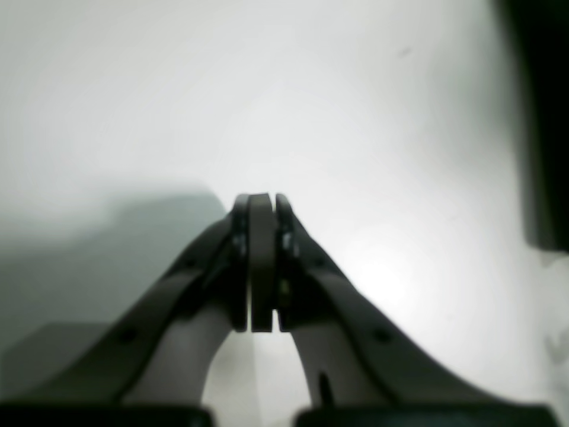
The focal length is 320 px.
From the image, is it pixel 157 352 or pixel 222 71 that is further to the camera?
pixel 222 71

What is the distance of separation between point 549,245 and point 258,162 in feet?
0.495

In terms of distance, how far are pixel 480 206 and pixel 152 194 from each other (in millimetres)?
154

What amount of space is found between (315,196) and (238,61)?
69 millimetres

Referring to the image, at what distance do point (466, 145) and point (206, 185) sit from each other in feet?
0.416

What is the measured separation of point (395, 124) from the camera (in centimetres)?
15.7

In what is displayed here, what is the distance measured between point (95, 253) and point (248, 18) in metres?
0.123

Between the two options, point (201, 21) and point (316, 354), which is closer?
point (316, 354)

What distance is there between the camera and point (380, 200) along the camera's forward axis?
0.502ft

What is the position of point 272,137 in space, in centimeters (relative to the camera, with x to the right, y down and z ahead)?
(-0.5, -3.4, 14.4)

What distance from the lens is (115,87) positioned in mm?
131

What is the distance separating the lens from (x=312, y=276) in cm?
8.1

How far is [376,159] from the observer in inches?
6.06

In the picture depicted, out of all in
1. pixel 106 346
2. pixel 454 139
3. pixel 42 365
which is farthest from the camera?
pixel 454 139

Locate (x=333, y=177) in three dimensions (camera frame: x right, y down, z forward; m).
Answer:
(0.022, -0.016, 0.149)

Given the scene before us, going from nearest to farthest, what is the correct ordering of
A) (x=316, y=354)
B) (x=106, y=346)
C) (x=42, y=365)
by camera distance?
(x=106, y=346) < (x=316, y=354) < (x=42, y=365)

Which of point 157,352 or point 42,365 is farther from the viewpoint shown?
point 42,365

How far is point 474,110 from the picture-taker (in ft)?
0.549

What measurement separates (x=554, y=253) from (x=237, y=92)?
17.4 centimetres

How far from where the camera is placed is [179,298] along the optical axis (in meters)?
0.071

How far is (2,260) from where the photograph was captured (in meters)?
0.117

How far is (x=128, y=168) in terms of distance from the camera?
130 mm

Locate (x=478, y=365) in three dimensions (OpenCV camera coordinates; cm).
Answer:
(9.0, 7.1, 15.7)
